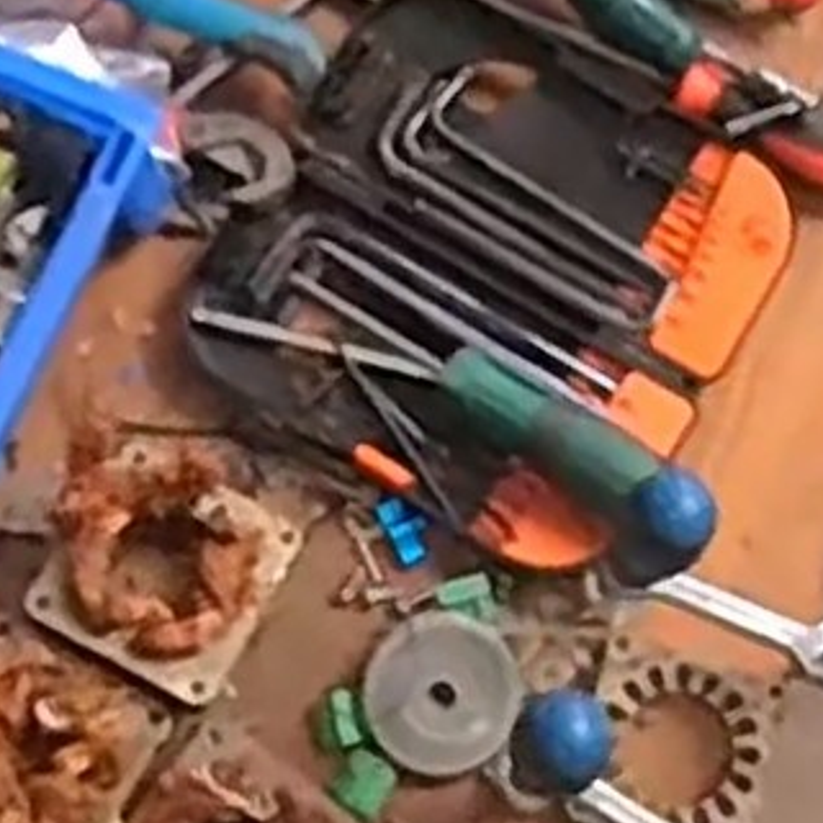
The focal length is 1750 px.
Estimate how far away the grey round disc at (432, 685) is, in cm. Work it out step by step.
Opposite edges: (443, 610), (443, 781)
Actual size ≈ 6.9 cm
Size in the image = 781 - 610 = 171 px
Depth = focal length · actual size / size in the image = 1750 · 6.9 / 171 = 70.6 cm
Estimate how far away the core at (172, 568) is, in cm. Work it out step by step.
Opposite edges: (58, 489), (270, 605)
Actual size ≈ 9.7 cm
Size in the image = √((270 - 58)² + (605 - 489)²) = 242 px
Depth = focal length · actual size / size in the image = 1750 · 9.7 / 242 = 70.1 cm
